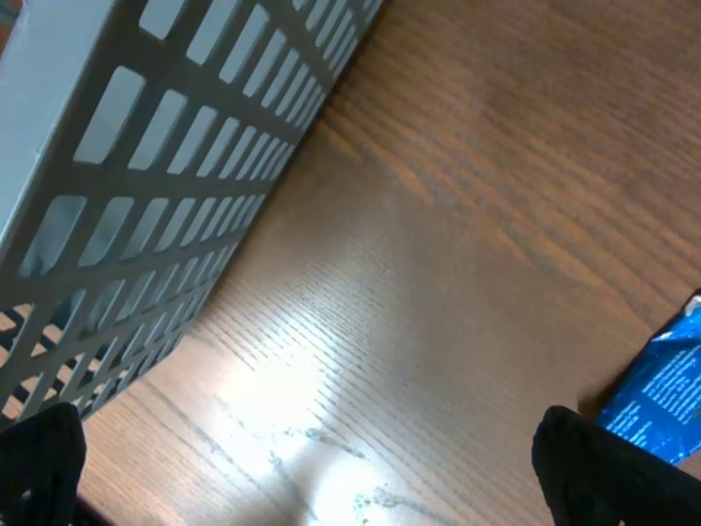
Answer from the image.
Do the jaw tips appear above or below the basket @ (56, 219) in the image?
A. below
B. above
A
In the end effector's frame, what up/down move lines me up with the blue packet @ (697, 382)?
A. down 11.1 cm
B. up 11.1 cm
A
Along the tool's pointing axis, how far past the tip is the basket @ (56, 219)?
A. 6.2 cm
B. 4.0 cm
B
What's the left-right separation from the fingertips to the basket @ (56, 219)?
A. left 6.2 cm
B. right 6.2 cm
A
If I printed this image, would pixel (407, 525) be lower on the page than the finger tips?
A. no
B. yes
B
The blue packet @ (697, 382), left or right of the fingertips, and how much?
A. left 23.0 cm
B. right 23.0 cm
B
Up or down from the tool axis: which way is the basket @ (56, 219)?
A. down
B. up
B
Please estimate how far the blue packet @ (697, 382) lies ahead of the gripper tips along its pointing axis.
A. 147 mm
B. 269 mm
A
